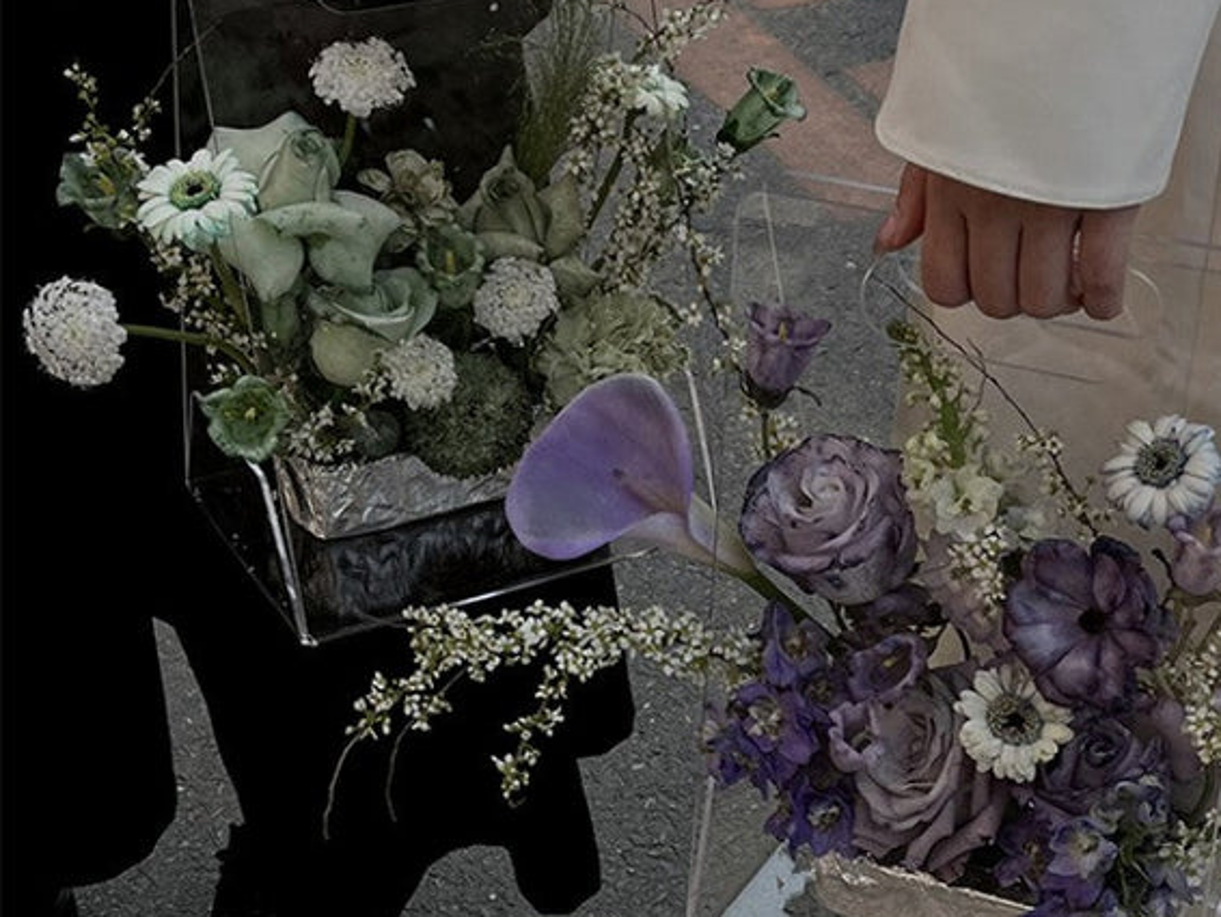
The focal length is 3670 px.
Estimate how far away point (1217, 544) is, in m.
1.284
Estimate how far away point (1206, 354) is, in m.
1.352
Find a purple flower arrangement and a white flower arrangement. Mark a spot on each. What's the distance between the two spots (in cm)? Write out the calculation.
Purple flower arrangement: at (967, 635), depth ~ 131.2 cm
White flower arrangement: at (415, 257), depth ~ 140.8 cm
Gap across the image ~ 25.0 cm
Depth gap = 140.8 - 131.2 = 9.6 cm
Distance = sqrt(gap across the image**2 + depth gap**2) = sqrt(25.0**2 + 9.6**2) = 26.8 cm
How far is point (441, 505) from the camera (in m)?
1.460
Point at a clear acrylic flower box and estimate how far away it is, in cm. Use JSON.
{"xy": [917, 915], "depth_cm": 138.0}
